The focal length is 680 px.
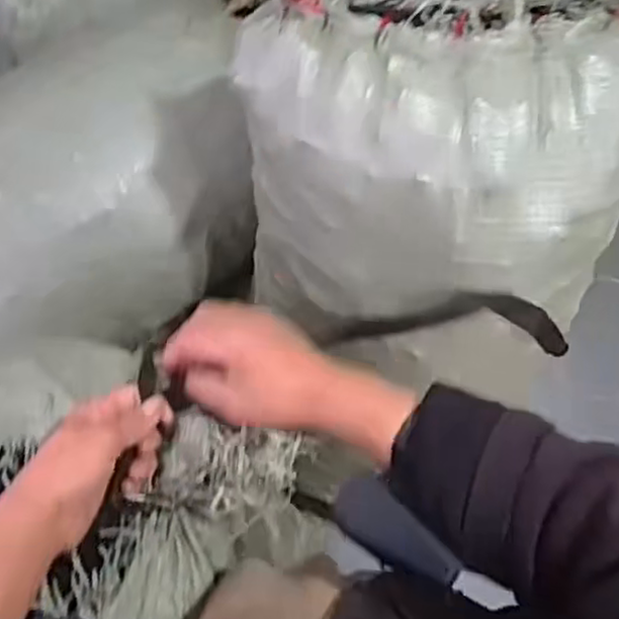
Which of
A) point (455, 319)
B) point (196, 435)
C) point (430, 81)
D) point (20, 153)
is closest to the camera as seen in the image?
point (196, 435)

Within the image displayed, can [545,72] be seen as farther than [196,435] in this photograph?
Yes

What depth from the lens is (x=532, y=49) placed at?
0.632 m

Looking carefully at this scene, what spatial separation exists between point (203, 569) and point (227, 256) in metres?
0.563

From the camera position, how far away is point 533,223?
640 mm

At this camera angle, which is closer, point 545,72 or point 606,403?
point 545,72

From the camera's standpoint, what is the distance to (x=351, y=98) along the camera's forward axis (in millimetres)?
612

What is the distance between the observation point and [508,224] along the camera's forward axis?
63.9cm

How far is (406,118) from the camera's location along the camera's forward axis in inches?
23.78

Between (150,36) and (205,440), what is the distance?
65.2 cm

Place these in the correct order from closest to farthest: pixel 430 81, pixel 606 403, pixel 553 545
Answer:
pixel 553 545 < pixel 430 81 < pixel 606 403

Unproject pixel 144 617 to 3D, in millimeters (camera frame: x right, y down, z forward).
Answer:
(-102, 184, 467)

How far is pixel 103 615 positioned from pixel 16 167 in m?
0.605

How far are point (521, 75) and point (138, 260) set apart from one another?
59.8 centimetres

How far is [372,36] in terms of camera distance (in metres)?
0.629

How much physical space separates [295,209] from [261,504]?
341 millimetres

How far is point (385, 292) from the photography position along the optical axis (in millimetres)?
710

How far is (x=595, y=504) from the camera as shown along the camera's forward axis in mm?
330

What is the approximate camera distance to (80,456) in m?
0.421

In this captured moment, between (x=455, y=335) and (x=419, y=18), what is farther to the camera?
(x=455, y=335)

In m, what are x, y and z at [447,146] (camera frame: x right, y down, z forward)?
(0.127, -0.151, 0.605)

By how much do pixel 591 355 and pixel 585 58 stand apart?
696mm

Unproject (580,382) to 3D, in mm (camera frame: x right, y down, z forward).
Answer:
(456, 114, 1193)
